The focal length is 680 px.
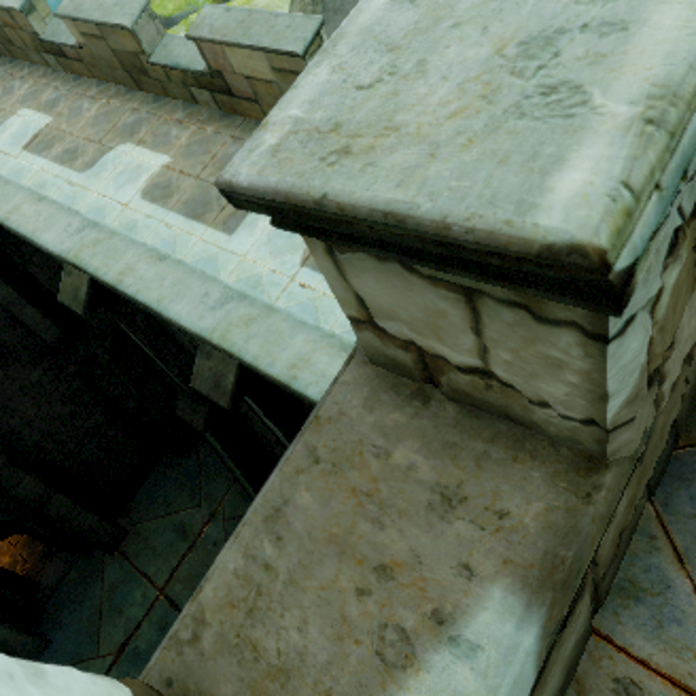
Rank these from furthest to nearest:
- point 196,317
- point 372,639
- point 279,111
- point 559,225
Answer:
point 196,317
point 372,639
point 279,111
point 559,225

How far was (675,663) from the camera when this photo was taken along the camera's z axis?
2.08m

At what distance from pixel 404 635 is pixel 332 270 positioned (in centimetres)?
71

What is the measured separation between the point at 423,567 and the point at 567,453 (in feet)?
1.22

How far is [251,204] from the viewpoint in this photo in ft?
3.86

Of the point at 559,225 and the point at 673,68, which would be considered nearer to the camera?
the point at 559,225

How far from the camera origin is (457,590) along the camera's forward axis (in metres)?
1.47

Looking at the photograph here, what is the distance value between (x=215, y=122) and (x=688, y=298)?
11096mm

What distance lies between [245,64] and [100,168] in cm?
367

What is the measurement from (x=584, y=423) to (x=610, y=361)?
0.95ft

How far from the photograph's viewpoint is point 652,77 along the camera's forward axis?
875 mm

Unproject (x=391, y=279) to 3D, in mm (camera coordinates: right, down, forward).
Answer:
(73, -136, 1284)

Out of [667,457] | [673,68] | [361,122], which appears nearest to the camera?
[673,68]

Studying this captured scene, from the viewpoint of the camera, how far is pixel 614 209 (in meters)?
0.81

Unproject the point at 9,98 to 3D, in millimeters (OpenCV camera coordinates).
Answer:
(-7701, -5657, 13742)

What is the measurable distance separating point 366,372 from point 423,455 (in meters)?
0.28

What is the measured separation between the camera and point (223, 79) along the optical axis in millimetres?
10426

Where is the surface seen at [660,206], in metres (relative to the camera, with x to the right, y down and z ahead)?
(0.36, -0.18, 0.86)

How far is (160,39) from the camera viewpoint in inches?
437

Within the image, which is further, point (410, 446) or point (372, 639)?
point (410, 446)

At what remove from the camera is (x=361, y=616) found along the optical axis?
4.96 ft

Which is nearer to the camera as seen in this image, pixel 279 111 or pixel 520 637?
pixel 279 111

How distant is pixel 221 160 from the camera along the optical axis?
10786mm
